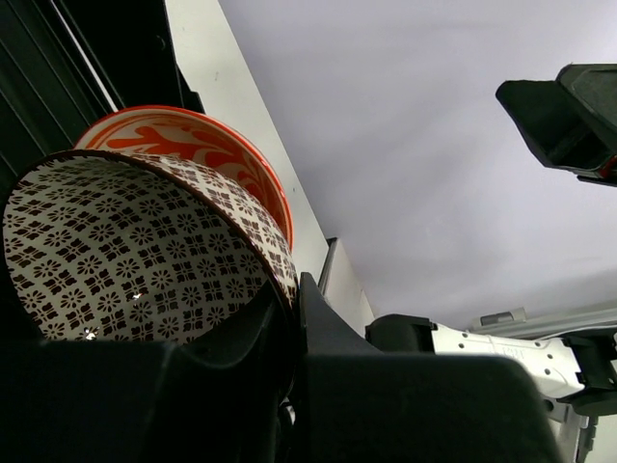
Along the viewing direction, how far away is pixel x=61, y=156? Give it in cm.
The depth is 11.6 centimeters.
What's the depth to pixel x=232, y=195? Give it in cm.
Looks like 12.0 centimeters.
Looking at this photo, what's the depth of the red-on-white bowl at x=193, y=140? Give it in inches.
About 7.1 inches from the camera.
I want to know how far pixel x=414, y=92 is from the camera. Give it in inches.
Its depth is about 23.1 inches.
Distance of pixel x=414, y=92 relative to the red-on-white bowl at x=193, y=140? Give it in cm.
49.6 centimeters
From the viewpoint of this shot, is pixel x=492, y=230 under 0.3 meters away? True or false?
False
